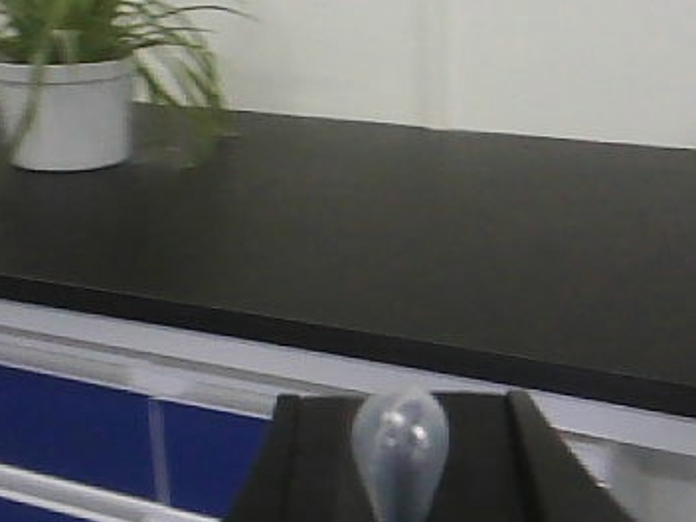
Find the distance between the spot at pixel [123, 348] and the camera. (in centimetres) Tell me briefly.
About 85.8 cm from the camera.
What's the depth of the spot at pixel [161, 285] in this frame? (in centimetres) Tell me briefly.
It's 84.9 cm away.
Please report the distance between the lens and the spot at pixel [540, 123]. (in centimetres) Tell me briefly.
It's roughly 136.5 cm from the lens.
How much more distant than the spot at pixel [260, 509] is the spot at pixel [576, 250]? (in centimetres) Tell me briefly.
Around 82.2 cm, I think.
